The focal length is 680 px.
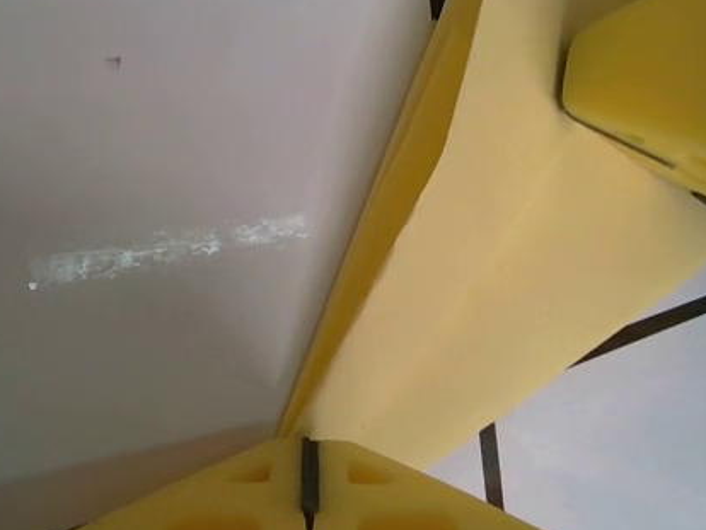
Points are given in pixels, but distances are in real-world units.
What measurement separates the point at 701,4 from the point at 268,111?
67mm

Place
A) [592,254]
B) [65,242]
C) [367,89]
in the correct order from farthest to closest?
1. [592,254]
2. [367,89]
3. [65,242]

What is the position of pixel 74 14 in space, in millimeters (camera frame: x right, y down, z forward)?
(-34, -30, 77)

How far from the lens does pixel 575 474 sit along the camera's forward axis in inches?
5.29

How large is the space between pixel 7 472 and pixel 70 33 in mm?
52

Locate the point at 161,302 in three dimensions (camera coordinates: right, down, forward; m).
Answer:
(-0.025, 0.005, 0.086)

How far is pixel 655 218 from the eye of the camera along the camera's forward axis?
14.5 cm

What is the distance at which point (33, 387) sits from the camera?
77 mm

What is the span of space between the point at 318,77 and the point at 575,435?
8.5 cm

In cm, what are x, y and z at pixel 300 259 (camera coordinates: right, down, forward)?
(-0.8, -0.1, 9.7)

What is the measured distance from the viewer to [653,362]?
148 millimetres

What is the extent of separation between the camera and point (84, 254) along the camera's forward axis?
0.080 meters

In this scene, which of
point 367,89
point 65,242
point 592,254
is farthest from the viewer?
point 592,254

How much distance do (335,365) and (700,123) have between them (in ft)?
0.209

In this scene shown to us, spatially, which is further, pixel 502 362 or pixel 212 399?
pixel 502 362

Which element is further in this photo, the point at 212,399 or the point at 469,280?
the point at 469,280

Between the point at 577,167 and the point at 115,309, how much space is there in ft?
0.292

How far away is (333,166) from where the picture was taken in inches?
3.93

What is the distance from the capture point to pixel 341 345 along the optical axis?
0.100 m

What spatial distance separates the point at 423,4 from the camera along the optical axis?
108mm

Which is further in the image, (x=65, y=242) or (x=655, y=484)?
(x=655, y=484)

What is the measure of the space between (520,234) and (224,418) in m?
0.062

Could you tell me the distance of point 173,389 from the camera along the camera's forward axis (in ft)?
0.286
